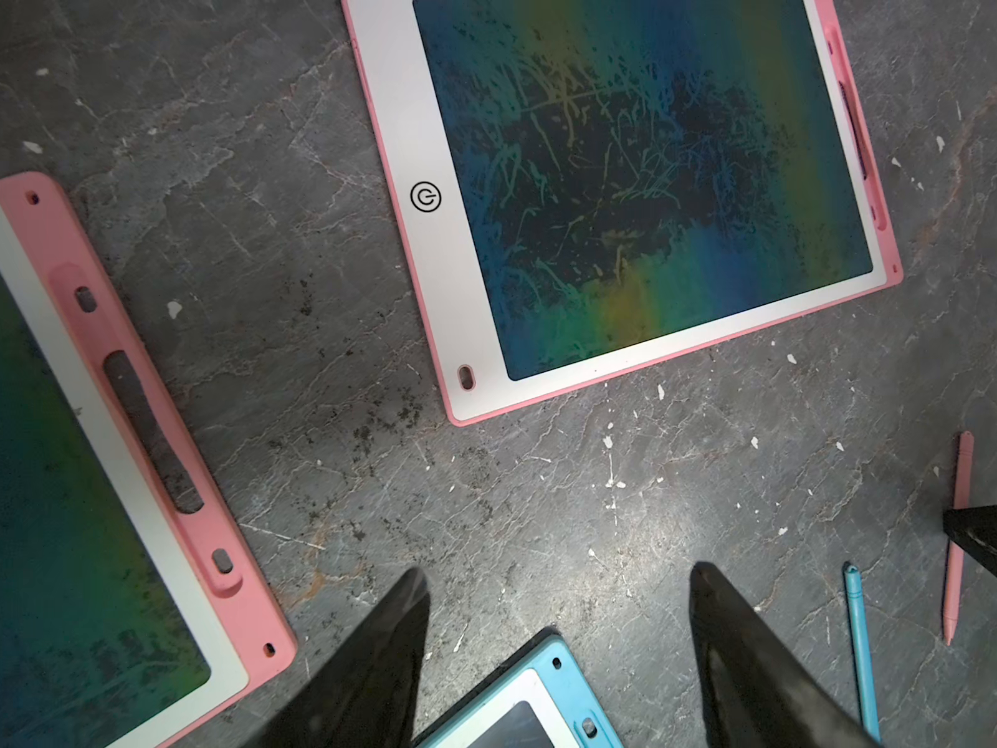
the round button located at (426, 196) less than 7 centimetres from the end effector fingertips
Nope.
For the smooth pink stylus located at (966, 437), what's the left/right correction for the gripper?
Right by 25.6 centimetres.
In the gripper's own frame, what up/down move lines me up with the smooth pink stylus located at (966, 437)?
Down by 7.0 centimetres.
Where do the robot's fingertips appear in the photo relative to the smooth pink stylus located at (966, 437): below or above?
Below.
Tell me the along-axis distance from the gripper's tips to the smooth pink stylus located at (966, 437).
About 15.1 centimetres.
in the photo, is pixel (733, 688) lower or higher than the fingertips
Lower.
